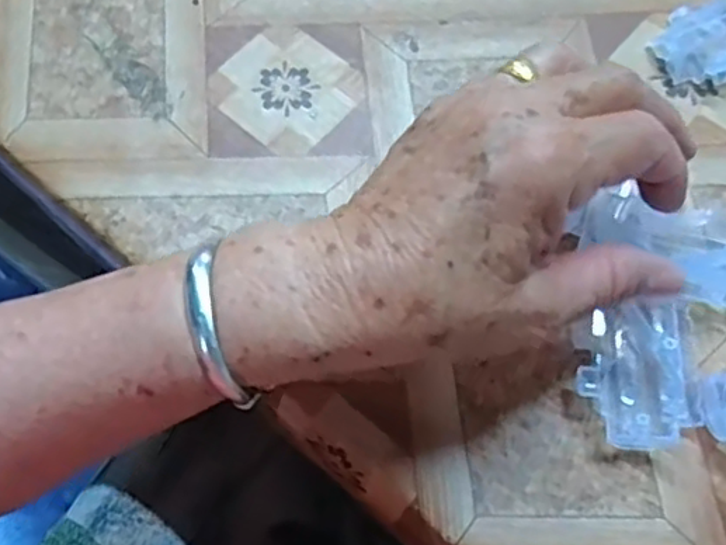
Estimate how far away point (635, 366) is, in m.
0.29
